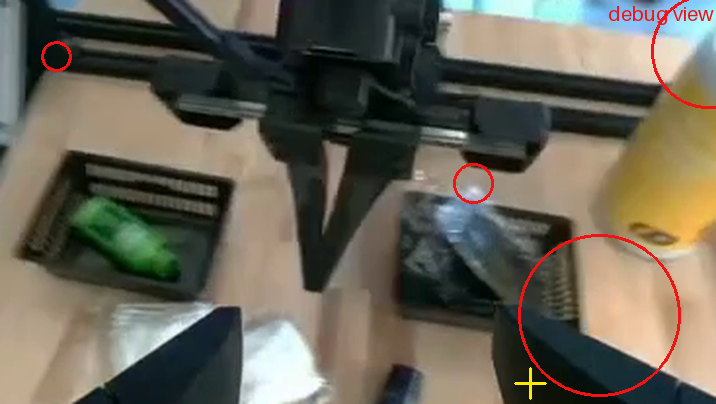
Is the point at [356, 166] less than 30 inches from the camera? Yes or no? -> Yes
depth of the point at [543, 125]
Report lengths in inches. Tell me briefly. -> Looks like 11 inches.
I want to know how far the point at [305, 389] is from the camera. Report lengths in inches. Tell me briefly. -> I'd estimate 19 inches.
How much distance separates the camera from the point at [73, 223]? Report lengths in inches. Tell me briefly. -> About 21 inches.
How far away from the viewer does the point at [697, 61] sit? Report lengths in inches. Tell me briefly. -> 20 inches, roughly.
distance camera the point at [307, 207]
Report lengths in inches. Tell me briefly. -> It's roughly 11 inches from the lens.
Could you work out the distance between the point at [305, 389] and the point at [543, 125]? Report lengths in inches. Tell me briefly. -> The distance is about 12 inches.
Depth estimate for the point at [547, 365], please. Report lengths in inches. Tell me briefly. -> 3 inches from the camera.
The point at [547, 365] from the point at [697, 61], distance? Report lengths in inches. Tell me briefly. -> ~20 inches
